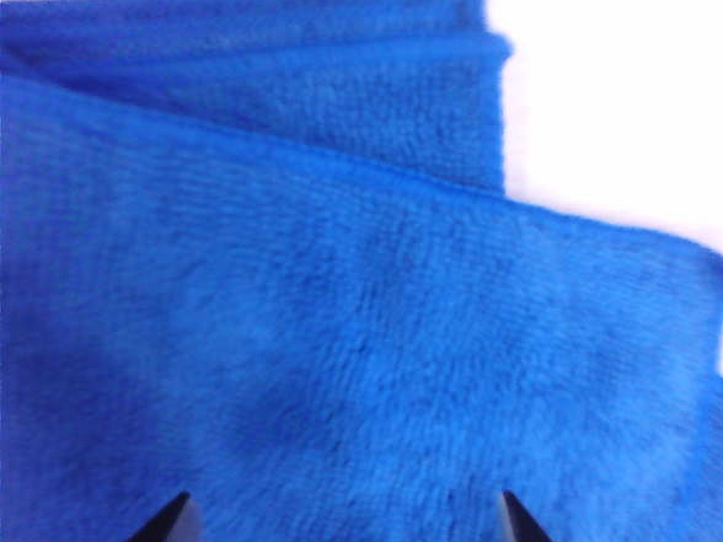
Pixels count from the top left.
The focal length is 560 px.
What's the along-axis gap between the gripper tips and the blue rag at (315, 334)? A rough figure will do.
The blue rag at (315, 334) is 3 cm ahead.

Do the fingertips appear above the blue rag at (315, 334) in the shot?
No.

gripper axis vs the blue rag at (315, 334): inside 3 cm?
yes

